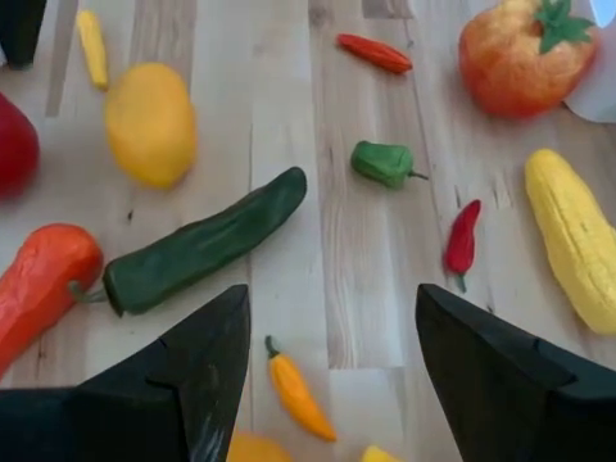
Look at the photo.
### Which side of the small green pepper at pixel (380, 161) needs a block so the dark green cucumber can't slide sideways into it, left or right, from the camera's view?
left

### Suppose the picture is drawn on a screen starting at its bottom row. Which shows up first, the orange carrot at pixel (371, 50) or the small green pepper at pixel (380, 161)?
the small green pepper

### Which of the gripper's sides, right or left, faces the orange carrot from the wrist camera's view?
right

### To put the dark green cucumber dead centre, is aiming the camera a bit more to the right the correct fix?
no

